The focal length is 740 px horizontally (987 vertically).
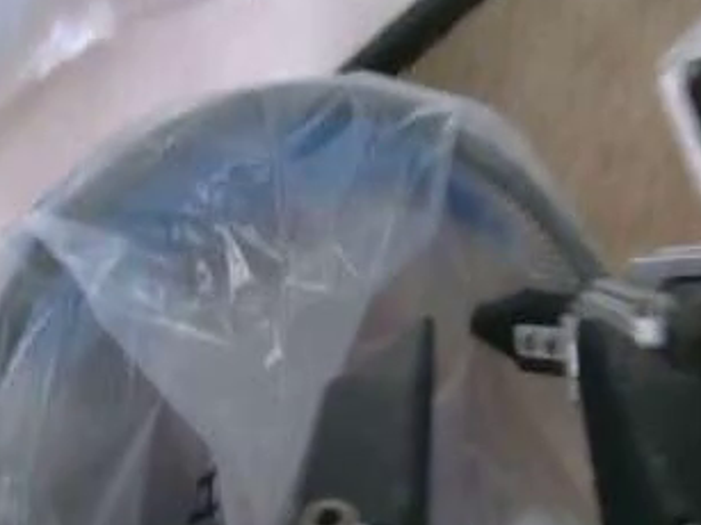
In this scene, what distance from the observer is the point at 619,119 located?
2.138 feet

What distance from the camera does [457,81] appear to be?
2.202ft

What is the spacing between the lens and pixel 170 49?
485 millimetres

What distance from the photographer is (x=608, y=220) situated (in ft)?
2.022

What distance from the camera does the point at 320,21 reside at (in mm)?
578

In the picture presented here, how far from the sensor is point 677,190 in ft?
2.043

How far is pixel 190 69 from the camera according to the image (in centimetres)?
50.8

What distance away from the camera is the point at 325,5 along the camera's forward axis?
56.8 cm
